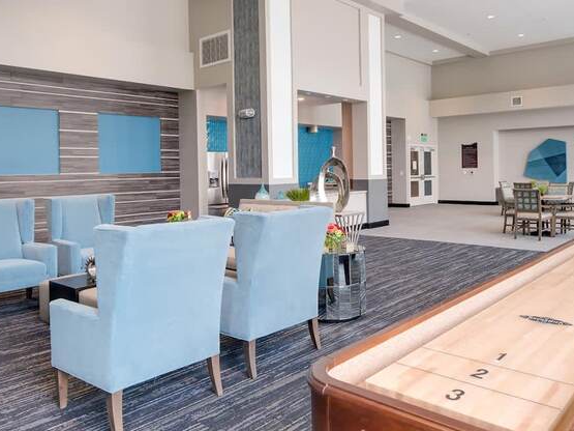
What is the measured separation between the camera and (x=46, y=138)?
8323 millimetres

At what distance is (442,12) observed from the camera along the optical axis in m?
12.4

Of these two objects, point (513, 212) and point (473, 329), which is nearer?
point (473, 329)

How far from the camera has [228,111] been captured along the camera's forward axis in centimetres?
958

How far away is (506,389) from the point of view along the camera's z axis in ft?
3.51

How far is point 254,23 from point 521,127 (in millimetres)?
11040

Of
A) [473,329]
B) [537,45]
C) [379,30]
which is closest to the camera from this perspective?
[473,329]

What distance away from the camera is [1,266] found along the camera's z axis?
498cm

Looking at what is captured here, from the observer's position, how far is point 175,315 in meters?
2.83

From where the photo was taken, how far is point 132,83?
9.09 metres

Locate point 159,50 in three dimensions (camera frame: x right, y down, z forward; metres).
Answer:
(-2.27, -2.95, 9.46)

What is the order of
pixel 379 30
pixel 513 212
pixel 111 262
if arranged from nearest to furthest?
pixel 111 262 → pixel 513 212 → pixel 379 30

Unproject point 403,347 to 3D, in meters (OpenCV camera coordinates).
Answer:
(0.29, 0.32, 1.30)

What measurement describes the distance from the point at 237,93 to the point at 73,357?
7.25 m

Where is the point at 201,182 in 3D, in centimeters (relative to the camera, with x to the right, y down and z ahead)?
(-163, -62, 1008)

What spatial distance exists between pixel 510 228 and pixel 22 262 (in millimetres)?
9049

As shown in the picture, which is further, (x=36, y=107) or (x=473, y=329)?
(x=36, y=107)

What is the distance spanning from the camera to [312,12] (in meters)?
9.83

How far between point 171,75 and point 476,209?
10242mm

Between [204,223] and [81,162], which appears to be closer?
[204,223]

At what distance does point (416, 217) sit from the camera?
1384 centimetres

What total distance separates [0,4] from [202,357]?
6.86 meters

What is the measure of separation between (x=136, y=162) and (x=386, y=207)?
5574mm
